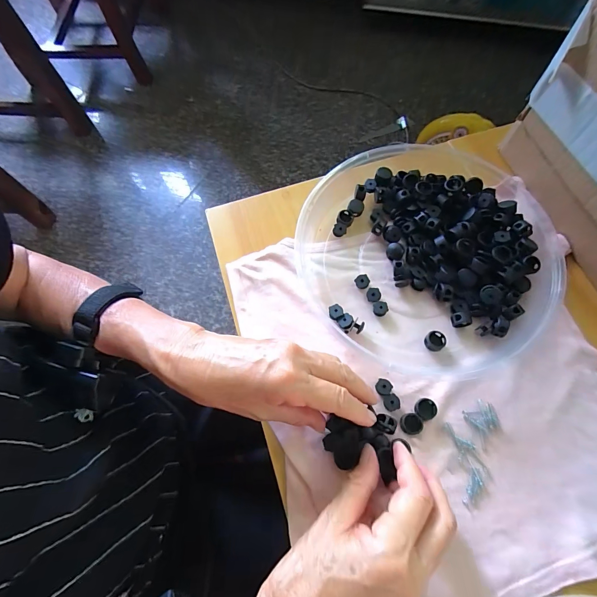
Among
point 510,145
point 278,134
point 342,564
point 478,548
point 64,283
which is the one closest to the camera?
point 342,564

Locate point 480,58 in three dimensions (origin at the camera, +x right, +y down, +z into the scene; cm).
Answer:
(59.0, -77.8, 106.8)

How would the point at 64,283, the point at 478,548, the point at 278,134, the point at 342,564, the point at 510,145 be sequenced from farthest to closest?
1. the point at 278,134
2. the point at 510,145
3. the point at 64,283
4. the point at 478,548
5. the point at 342,564

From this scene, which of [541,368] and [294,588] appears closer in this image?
[294,588]

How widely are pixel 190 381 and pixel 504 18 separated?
1.434 meters

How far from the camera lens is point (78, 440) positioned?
270 millimetres

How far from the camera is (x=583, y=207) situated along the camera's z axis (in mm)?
297

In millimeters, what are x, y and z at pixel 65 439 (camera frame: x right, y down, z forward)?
(-183, 111, 259)

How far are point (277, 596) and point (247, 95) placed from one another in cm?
130.4

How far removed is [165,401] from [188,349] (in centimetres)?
16.4

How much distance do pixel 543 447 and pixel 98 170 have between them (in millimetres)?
1243

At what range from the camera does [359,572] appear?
0.181 meters

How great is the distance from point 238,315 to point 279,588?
0.670 feet

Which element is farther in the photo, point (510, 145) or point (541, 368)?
point (510, 145)

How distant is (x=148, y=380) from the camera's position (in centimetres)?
36.5

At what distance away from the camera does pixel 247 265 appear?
330 millimetres

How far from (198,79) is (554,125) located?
3.977 feet

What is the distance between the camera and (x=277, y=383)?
0.212m

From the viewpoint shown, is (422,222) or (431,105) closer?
(422,222)

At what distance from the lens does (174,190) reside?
1012mm

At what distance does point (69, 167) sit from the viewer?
103.3 centimetres

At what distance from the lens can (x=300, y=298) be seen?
1.055 feet

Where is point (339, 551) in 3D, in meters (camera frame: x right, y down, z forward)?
(0.024, 0.148, 0.192)
